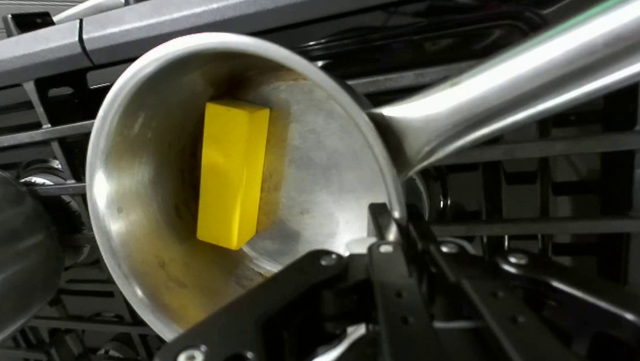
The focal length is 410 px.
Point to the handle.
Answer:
[521, 73]

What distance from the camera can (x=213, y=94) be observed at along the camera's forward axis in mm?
218

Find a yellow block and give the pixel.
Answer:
(233,174)

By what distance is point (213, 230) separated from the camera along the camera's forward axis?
0.236m

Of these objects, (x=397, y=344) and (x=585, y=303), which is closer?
(x=397, y=344)

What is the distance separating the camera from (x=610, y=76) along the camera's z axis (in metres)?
0.140

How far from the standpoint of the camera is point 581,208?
0.896 feet

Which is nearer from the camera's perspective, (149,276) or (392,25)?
(149,276)

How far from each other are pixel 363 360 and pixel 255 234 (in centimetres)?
17.0

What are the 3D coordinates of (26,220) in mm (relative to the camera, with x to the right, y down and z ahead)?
(-261, 36, 368)

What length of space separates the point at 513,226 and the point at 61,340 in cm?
49.6

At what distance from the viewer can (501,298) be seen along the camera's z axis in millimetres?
95

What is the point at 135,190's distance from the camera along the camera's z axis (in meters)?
0.222

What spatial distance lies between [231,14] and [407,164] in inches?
6.59

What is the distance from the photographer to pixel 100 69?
32.4 centimetres

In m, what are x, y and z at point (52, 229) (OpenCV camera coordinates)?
(-0.252, 0.046, 0.390)

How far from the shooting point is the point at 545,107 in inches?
6.00

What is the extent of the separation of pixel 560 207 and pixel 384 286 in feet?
0.753

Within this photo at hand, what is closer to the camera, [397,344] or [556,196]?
[397,344]
